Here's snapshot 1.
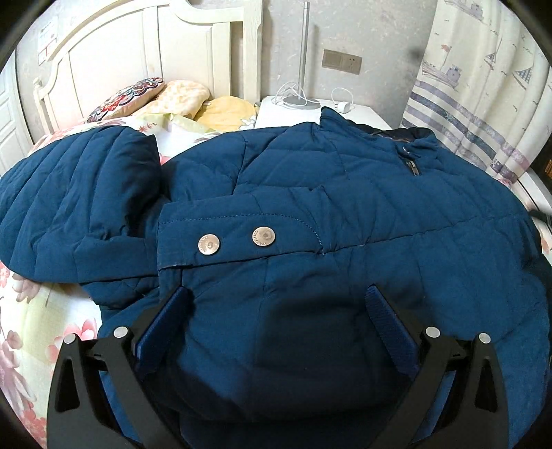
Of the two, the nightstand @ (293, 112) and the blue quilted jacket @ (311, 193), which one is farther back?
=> The nightstand
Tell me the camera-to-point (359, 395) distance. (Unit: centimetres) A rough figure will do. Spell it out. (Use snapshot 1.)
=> Seven centimetres
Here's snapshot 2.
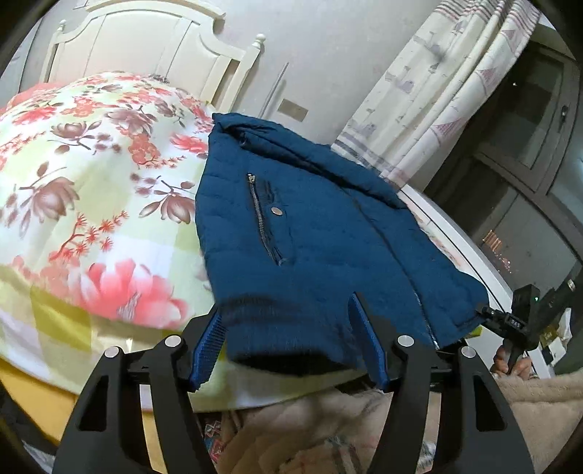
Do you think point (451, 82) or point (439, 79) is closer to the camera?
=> Point (451, 82)
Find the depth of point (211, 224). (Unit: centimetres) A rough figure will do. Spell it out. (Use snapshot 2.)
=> Sixteen centimetres
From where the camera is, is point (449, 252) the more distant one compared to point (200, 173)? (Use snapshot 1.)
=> No
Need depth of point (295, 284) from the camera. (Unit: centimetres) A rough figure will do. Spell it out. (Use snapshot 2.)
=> Fifteen centimetres
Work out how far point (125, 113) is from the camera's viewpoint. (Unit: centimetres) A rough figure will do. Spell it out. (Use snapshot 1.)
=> Forty-nine centimetres
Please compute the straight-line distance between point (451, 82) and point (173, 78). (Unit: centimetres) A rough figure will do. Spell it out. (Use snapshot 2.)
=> One hundred forty centimetres
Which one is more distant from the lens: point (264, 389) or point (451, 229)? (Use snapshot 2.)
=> Point (451, 229)
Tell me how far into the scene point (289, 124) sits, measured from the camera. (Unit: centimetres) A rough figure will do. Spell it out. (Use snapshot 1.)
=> Sixty-two centimetres
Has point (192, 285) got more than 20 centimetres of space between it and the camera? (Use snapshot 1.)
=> No
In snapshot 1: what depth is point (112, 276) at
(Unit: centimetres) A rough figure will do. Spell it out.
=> Ten centimetres
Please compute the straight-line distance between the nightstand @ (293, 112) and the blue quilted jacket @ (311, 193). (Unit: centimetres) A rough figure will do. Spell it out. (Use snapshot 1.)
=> Sixty-eight centimetres
